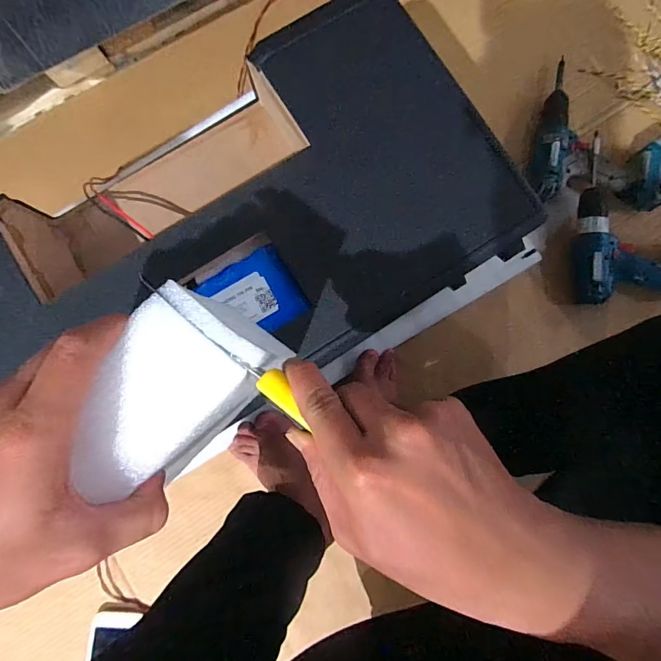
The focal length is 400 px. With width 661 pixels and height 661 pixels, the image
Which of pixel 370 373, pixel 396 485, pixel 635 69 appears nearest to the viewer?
pixel 396 485

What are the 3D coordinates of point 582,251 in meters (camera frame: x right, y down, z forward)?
(0.402, -0.128, 0.601)

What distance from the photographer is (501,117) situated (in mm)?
668

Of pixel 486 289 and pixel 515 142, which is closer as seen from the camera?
pixel 486 289

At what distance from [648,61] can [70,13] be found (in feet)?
2.908

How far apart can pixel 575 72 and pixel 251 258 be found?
2.300 ft

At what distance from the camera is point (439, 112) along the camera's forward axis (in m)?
0.344

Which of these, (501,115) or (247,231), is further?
(501,115)

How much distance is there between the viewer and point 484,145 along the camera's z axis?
1.105 ft

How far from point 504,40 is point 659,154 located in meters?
0.332

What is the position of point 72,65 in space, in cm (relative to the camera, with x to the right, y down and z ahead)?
(-41.1, -42.7, 63.8)

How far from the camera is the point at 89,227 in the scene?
0.459m

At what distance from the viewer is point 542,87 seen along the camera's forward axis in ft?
2.129

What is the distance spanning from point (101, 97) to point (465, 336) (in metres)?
0.773

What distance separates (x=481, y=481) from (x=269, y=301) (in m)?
0.228

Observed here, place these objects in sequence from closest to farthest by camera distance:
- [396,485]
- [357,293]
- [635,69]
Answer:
1. [396,485]
2. [357,293]
3. [635,69]

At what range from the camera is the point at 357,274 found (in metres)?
0.341

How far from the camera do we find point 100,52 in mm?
655

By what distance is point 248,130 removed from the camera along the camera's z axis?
1.480 feet

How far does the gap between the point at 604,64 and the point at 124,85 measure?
85.1 centimetres

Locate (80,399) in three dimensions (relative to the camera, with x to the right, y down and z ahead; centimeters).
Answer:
(-11.9, 3.2, 20.0)

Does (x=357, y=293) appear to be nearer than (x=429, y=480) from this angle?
No

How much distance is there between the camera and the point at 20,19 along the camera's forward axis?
0.467 meters
